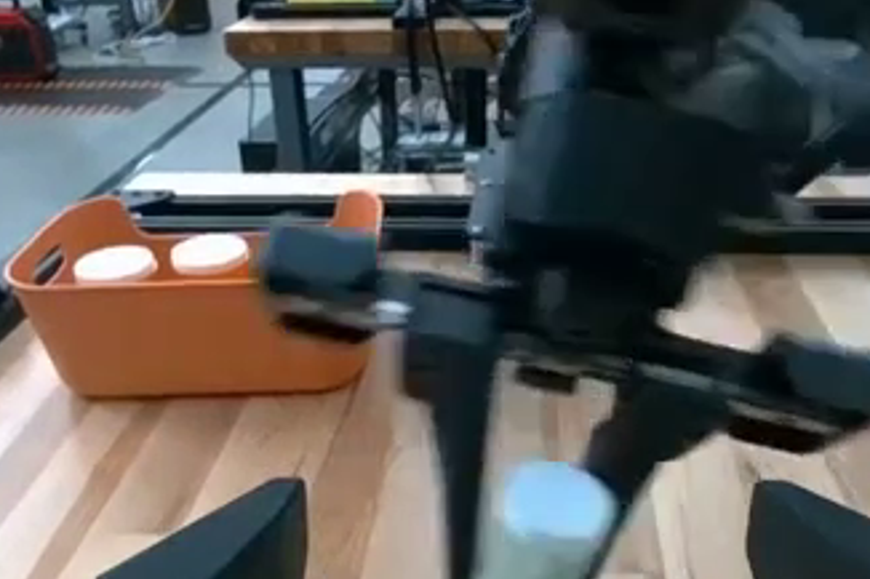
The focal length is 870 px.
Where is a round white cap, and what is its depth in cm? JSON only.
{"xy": [121, 262], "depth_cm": 50.1}
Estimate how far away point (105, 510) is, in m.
0.41
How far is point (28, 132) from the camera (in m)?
3.91
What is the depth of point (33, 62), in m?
4.58
